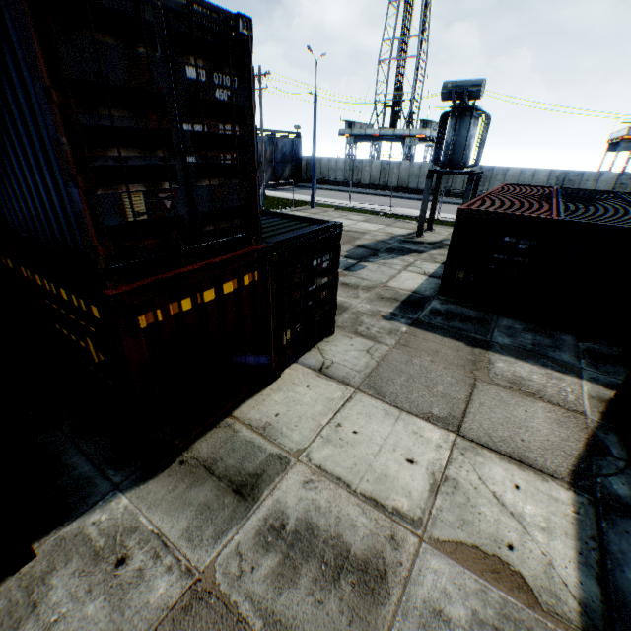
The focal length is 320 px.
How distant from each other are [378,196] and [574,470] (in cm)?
3460

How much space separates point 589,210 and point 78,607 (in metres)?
15.8

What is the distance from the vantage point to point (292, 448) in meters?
5.38

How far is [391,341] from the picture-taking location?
8461mm

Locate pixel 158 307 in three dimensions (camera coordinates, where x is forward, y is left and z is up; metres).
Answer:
(4.04, 2.02, 0.11)

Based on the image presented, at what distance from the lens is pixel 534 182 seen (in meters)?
30.5

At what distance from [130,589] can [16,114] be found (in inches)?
214

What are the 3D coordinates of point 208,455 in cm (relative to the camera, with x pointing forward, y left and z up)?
(519, 176, -231)

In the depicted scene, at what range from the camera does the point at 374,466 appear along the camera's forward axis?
16.8ft

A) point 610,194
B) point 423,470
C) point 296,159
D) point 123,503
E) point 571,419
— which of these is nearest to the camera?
point 123,503

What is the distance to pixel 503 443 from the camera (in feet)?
18.4

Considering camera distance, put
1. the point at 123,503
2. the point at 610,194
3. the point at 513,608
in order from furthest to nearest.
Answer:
1. the point at 610,194
2. the point at 123,503
3. the point at 513,608

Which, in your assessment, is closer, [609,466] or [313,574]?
[313,574]

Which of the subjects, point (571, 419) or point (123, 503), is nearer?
point (123, 503)

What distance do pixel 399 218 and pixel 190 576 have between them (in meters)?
24.2

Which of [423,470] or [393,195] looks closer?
[423,470]

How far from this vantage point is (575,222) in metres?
8.50

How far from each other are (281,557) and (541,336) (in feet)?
28.9

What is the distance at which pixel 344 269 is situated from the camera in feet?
43.8

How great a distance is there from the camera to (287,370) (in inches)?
285

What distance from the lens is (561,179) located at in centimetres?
2939

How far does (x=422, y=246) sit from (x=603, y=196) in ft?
27.5

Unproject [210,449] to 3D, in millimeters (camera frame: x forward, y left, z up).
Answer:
(5309, 1767, -2248)
